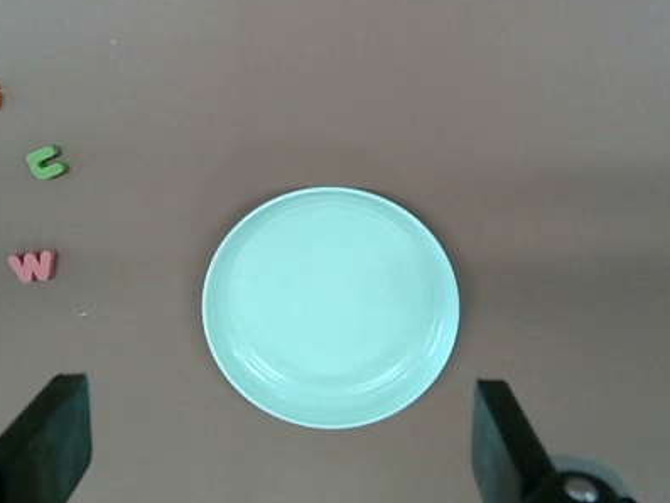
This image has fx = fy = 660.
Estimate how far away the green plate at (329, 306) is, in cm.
51.2
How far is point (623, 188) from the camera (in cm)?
50.1
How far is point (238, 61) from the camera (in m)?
0.493
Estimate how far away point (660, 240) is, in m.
0.507
